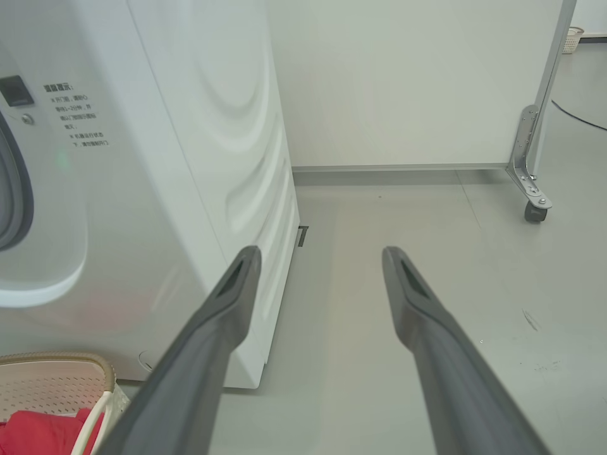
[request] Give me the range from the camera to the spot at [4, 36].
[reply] 0.195 m
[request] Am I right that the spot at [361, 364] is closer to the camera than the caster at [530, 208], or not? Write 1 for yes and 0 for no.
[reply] 1
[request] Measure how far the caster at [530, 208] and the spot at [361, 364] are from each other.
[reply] 0.566 m
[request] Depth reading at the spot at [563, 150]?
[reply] 1.020 m
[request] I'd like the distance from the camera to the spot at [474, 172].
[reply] 0.955 m
